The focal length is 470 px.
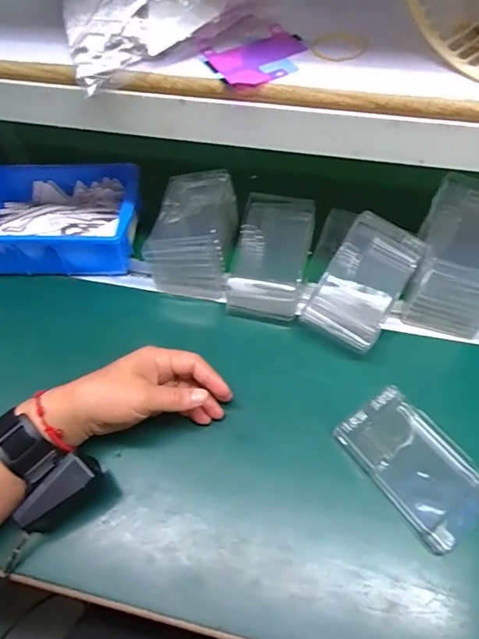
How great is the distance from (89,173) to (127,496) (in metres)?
0.38

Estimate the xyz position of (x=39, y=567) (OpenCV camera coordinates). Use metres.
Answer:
(-0.162, 0.200, 0.377)

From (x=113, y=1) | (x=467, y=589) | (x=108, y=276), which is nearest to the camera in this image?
(x=113, y=1)

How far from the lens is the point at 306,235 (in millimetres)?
511

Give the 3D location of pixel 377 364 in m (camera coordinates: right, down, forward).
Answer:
(0.138, 0.045, 0.469)

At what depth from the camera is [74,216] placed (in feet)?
1.79

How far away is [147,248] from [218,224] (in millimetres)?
79

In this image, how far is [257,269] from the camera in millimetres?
528

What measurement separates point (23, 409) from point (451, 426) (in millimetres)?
392

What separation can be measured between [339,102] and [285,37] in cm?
8.9

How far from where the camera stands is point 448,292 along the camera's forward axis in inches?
17.20

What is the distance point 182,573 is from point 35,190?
0.46 m

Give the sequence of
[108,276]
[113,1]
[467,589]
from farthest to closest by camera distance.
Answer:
[108,276], [467,589], [113,1]

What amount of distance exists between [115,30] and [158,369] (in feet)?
0.86

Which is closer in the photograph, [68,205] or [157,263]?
[157,263]

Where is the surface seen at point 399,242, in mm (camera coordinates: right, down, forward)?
(161, -77, 469)

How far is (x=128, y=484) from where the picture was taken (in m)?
0.41

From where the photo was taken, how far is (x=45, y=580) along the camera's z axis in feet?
1.22

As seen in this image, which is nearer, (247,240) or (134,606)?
(134,606)

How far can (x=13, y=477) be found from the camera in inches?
14.52

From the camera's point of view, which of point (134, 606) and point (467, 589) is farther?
point (467, 589)

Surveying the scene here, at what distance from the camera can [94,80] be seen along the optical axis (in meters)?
0.35

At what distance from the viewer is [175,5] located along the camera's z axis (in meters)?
0.34
